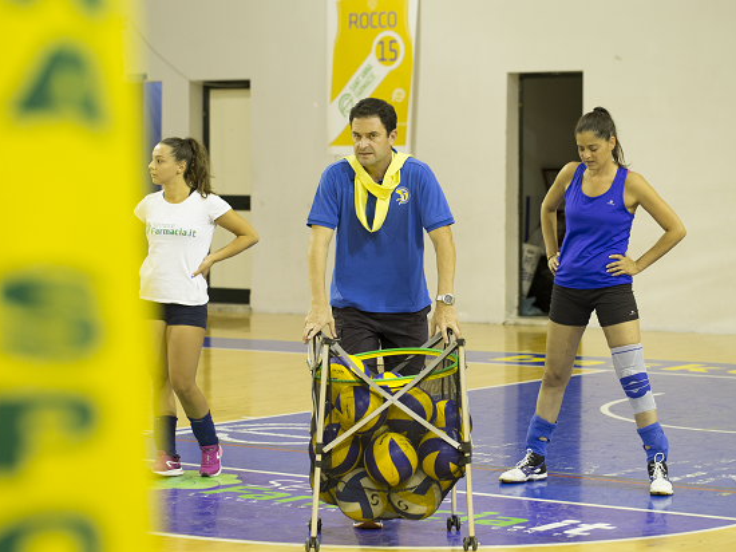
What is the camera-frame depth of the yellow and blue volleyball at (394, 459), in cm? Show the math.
Edge pixels: (391, 431), (391, 486)
True size across the view ≈ 22.8 cm
Size in pixels = 486 - 431 = 55 px
Focal length ≈ 2100 px
Depth = focal length × true size / size in pixels = 2100 × 22.8 / 55 = 870.5 cm
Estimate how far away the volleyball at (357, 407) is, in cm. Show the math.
Edge pixels: (334, 409), (387, 409)
True size across the view ≈ 22.2 cm
Size in pixels = 387 - 334 = 53 px
Depth = focal length × true size / size in pixels = 2100 × 22.2 / 53 = 879.6 cm
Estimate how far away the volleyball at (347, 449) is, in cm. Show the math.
Edge pixels: (338, 424), (338, 476)
True size across the view ≈ 21.8 cm
Size in pixels = 476 - 424 = 52 px
Depth = focal length × true size / size in pixels = 2100 × 21.8 / 52 = 880.4 cm
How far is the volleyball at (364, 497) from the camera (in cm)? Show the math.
Edge pixels: (361, 467), (361, 521)
True size across the view ≈ 22.4 cm
Size in pixels = 521 - 467 = 54 px
Depth = focal length × true size / size in pixels = 2100 × 22.4 / 54 = 871.1 cm
